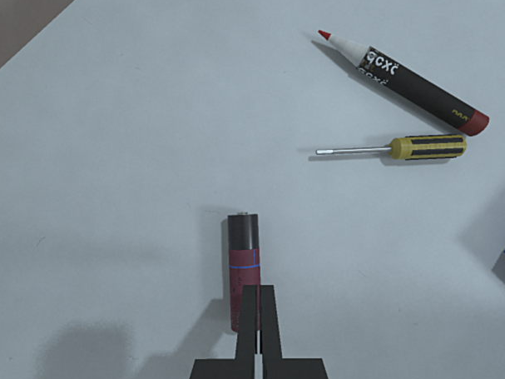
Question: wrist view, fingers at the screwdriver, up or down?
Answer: up

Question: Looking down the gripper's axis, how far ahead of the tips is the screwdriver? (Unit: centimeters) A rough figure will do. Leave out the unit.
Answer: 5

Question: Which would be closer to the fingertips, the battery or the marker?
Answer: battery

